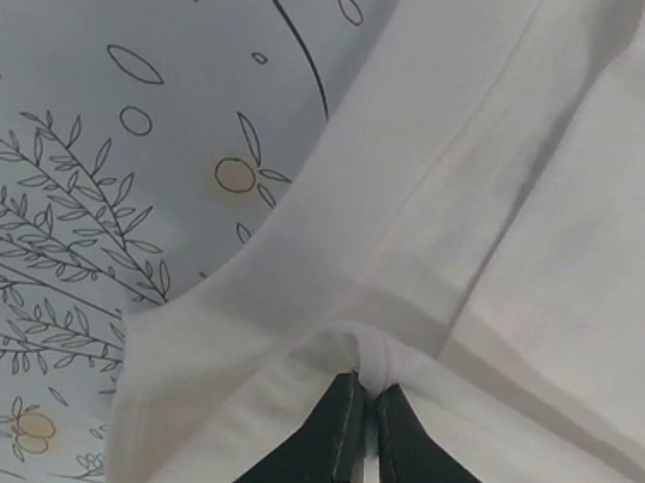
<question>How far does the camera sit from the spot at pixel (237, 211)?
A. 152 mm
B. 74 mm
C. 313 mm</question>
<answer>A</answer>
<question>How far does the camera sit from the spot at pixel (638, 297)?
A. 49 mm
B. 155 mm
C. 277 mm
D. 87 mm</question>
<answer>B</answer>
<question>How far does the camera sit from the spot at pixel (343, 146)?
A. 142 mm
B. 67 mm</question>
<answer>A</answer>
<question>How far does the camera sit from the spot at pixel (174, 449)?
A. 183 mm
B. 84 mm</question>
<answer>A</answer>
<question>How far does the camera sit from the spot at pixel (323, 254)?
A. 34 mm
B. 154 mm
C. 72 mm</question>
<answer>B</answer>
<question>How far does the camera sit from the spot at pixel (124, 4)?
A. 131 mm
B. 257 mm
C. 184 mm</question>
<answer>A</answer>
